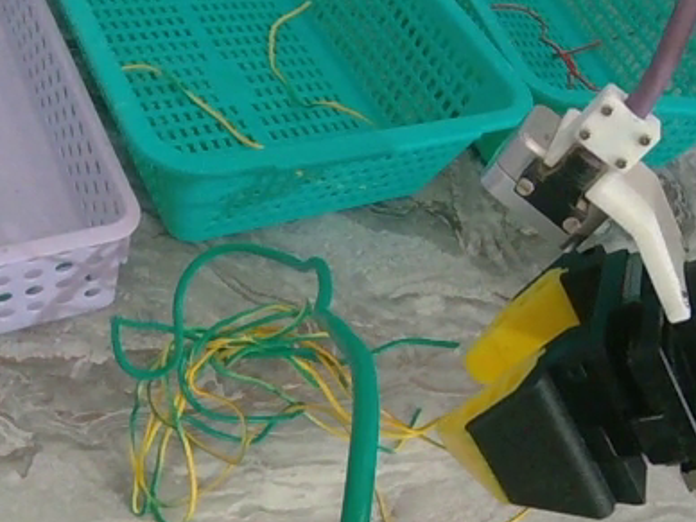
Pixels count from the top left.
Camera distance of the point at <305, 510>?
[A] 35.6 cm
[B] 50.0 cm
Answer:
[A] 35.6 cm
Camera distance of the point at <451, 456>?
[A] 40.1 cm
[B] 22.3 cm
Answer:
[A] 40.1 cm
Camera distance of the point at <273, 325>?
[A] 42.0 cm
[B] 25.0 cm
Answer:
[A] 42.0 cm
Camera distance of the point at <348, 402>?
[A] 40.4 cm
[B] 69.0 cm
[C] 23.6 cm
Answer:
[A] 40.4 cm
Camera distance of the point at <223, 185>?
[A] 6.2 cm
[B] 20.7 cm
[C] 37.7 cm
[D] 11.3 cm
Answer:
[C] 37.7 cm
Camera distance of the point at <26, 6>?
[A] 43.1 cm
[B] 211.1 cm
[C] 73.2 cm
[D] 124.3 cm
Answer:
[A] 43.1 cm
